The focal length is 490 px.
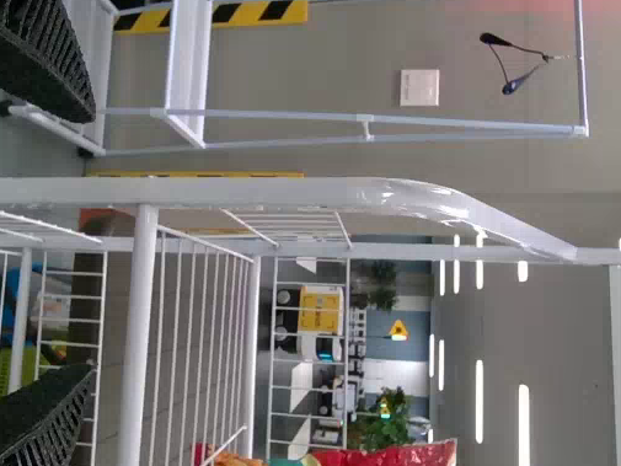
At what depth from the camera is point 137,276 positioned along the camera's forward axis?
0.824 ft

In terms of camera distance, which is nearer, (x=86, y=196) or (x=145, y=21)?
(x=86, y=196)

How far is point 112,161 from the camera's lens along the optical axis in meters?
1.688

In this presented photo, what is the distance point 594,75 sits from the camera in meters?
1.503

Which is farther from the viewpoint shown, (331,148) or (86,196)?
(331,148)

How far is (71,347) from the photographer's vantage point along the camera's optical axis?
20.82 inches

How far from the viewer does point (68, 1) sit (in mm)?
1482

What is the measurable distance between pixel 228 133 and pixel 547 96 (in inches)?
39.98

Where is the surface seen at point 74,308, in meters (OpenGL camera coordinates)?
(-0.269, -0.086, -0.535)

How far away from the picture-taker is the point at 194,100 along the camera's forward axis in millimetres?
1512

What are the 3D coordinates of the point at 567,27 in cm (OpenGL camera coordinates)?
(79.8, 64.0, -154.2)

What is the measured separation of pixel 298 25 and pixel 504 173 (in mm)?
852

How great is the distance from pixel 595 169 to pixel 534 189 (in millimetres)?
182

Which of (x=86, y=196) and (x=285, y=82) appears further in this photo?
(x=285, y=82)

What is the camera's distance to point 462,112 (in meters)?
1.537

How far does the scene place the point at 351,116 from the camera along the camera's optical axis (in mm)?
1276

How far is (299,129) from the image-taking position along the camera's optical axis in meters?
1.607

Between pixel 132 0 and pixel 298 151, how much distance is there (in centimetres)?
91.4

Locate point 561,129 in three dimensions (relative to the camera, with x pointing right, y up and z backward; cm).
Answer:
(64.1, 26.5, -126.6)

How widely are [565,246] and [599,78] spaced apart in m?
1.322

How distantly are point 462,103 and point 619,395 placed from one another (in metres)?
1.242
